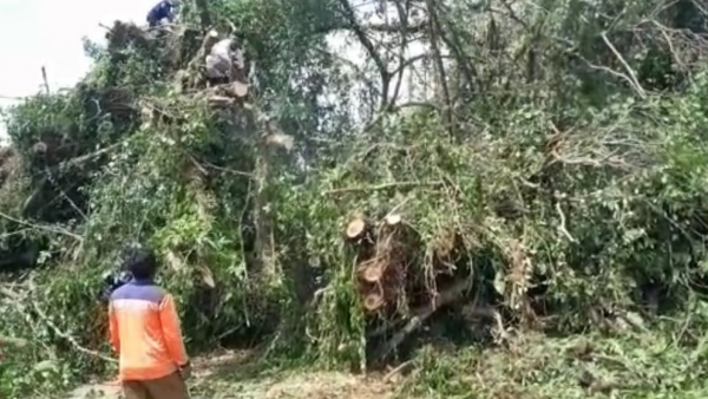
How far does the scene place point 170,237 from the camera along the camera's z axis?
26.3 feet

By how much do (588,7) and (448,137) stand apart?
210cm

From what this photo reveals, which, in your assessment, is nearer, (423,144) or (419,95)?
(423,144)

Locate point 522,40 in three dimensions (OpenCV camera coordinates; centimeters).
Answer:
(165, -156, 947)

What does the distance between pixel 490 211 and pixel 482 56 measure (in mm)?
2372

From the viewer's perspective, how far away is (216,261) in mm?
8163

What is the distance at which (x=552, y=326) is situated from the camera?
7.83 metres

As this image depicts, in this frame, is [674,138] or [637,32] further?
[637,32]

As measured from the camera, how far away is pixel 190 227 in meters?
8.06

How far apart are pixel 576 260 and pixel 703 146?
1.39 meters

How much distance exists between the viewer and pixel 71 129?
9.45 metres

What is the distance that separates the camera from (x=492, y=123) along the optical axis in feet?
28.6

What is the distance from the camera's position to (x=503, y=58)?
9534 millimetres

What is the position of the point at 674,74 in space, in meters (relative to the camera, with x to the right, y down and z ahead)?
(3.12, -1.21, 9.39)

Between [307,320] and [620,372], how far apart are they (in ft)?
8.40

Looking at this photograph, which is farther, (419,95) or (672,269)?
(419,95)

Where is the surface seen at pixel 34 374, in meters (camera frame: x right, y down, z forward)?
(-2.53, 1.39, 7.60)

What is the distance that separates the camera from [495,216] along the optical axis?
7.83 metres

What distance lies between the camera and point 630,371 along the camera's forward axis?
6.86 meters

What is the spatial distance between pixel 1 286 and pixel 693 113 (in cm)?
631

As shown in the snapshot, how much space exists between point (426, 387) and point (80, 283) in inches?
125
